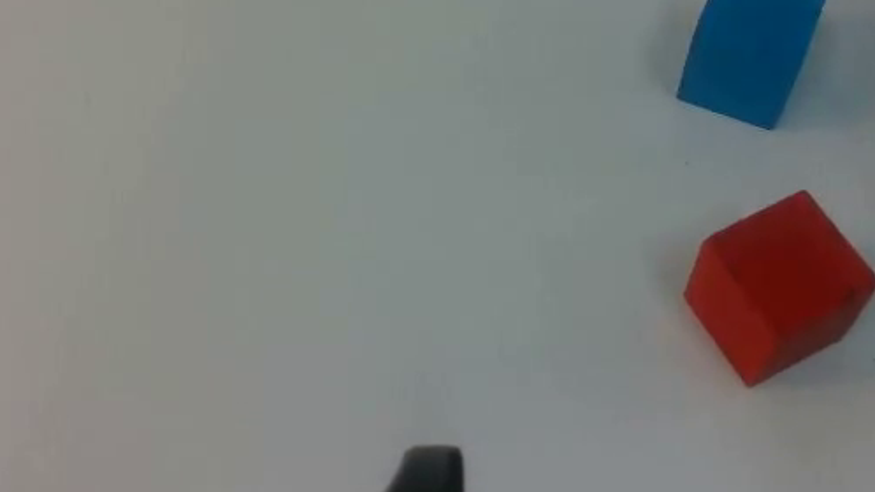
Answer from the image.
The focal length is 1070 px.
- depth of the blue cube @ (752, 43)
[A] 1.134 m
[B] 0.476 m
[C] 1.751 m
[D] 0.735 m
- [B]
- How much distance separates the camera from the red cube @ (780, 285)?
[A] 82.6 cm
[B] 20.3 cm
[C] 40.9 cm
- [C]
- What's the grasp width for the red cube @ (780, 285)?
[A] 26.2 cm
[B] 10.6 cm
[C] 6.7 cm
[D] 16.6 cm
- [C]
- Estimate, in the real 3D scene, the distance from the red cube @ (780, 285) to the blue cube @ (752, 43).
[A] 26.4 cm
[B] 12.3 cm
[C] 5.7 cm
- [B]
